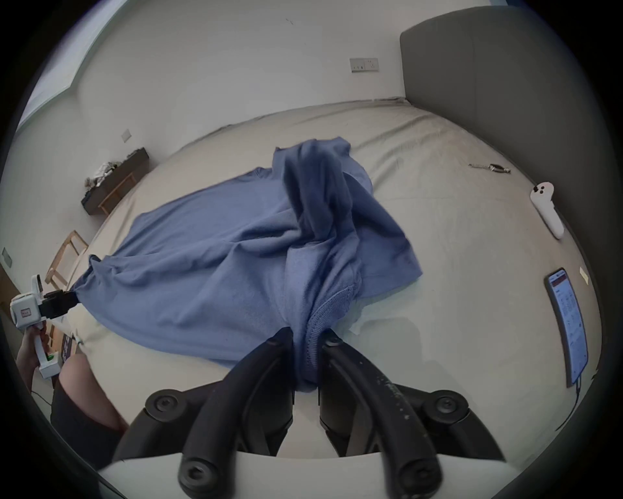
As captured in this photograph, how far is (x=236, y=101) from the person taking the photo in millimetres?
940

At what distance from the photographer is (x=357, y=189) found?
6.90 inches

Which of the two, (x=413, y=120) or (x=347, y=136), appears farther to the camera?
(x=413, y=120)

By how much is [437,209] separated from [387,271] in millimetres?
128

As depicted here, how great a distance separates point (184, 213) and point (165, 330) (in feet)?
0.80

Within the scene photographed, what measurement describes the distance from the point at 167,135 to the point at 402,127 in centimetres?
177.8

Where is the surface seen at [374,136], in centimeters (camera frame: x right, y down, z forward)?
(15.7, -28.6, 39.0)

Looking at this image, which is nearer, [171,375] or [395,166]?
[171,375]

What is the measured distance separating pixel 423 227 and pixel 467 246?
2.31 inches

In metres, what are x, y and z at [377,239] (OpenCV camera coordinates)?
(0.066, -0.010, 0.176)

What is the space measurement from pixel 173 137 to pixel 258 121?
2.964ft

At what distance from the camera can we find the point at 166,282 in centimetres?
19.7

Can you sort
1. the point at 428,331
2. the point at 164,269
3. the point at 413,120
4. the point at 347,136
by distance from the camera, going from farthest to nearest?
1. the point at 413,120
2. the point at 347,136
3. the point at 164,269
4. the point at 428,331

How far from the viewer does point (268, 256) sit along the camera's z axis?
0.18 m

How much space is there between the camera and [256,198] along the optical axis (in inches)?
11.00

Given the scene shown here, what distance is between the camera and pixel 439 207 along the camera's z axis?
8.01 inches

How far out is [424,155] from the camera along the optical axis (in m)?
0.29

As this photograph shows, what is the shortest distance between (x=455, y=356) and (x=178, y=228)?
41.9 cm

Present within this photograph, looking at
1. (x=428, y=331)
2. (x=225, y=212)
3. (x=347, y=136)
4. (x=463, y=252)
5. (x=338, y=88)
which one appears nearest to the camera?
(x=428, y=331)

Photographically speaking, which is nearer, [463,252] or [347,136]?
[463,252]

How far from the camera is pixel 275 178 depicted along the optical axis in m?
0.31

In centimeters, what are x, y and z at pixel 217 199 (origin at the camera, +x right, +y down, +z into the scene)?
(-17.7, -9.4, 30.8)

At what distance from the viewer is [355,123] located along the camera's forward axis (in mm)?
495
